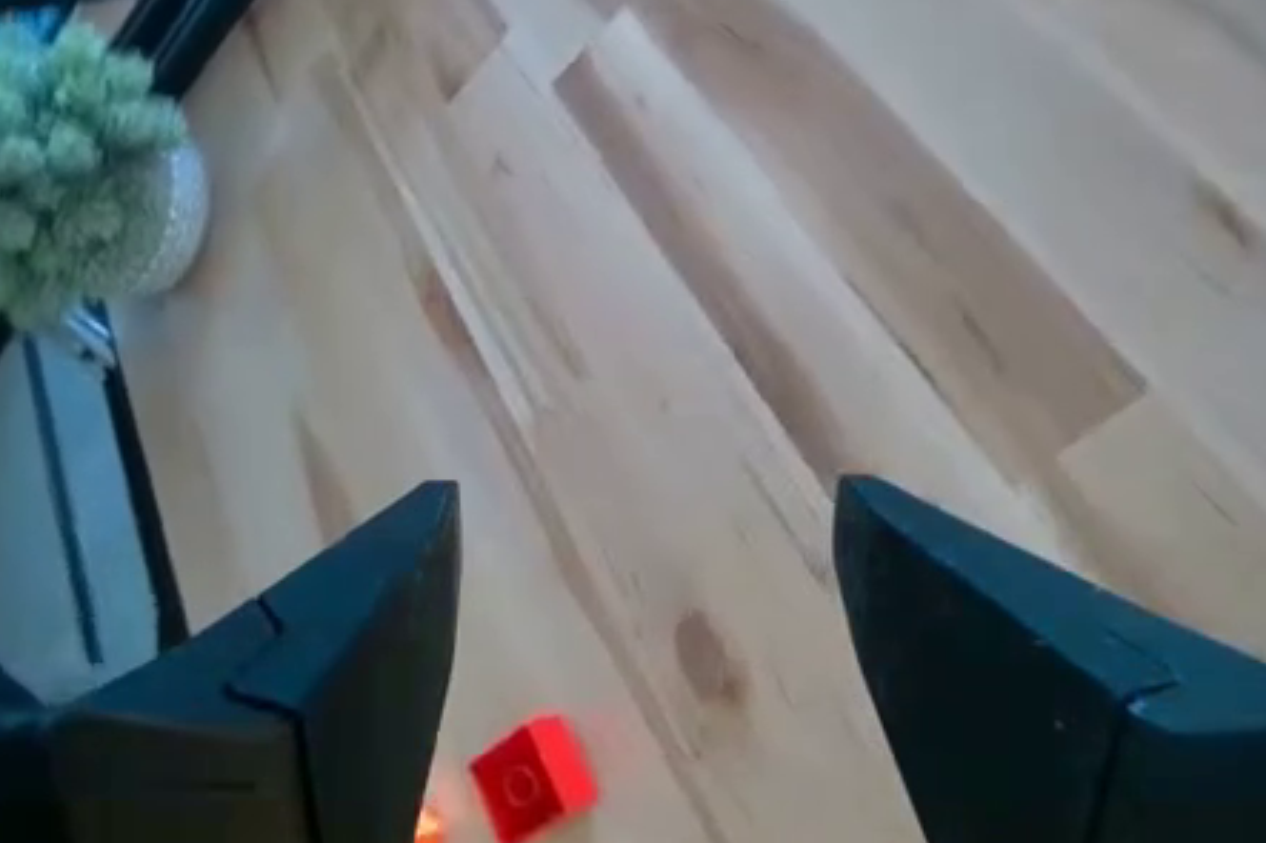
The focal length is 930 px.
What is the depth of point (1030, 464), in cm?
25.5
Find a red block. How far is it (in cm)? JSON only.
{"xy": [535, 781], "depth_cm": 30.4}
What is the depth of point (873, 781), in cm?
26.4
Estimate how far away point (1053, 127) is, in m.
0.267
